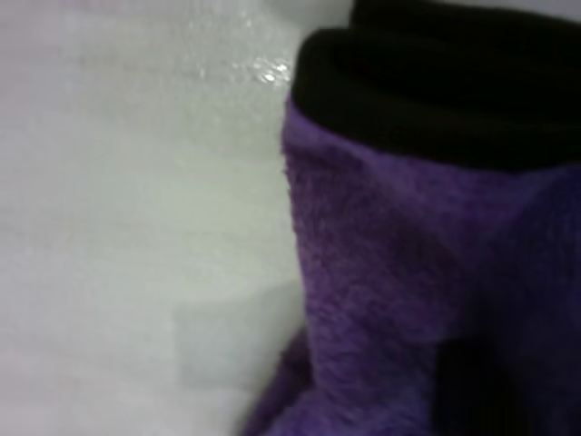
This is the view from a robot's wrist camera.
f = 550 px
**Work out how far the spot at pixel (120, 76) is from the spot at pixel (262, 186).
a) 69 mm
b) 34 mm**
b) 34 mm

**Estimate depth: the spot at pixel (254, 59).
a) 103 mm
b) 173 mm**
a) 103 mm

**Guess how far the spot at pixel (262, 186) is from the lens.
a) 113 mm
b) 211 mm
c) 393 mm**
a) 113 mm

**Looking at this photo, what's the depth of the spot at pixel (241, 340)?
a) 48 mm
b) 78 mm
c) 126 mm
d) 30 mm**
c) 126 mm

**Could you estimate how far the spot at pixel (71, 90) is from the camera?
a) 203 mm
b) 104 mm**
b) 104 mm

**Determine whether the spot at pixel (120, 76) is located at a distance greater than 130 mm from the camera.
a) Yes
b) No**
b) No

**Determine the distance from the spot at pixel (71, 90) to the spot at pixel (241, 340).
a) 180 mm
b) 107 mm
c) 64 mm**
c) 64 mm

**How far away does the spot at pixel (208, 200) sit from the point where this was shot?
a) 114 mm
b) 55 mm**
a) 114 mm

